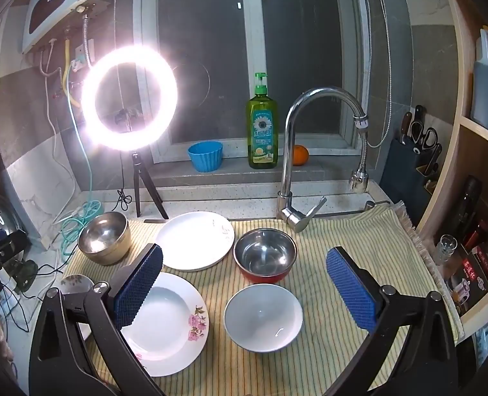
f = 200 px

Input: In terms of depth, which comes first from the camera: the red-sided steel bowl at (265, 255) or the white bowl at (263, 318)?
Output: the white bowl
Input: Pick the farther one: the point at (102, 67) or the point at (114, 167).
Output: the point at (114, 167)
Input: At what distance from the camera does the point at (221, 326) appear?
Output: 276 mm
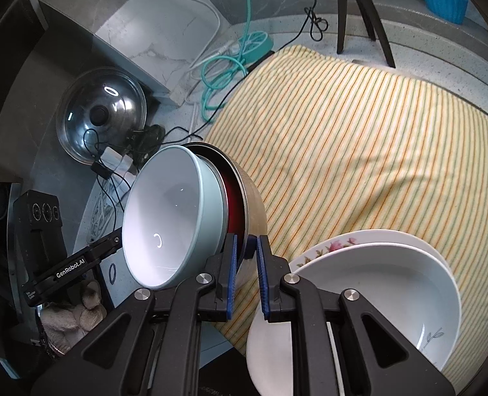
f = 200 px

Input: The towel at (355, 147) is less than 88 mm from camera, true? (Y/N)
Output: N
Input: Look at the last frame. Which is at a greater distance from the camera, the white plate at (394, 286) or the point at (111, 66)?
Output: the point at (111, 66)
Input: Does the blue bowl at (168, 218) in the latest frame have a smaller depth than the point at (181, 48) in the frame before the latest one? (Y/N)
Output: Y
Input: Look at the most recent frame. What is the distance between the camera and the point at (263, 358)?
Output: 127 mm
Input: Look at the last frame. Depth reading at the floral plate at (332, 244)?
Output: 151 mm
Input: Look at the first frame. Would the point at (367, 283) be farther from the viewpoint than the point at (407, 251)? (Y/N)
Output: N
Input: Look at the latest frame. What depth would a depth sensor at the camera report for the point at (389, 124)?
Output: 167 mm
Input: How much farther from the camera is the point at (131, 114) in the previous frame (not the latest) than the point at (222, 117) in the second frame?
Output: 118 mm
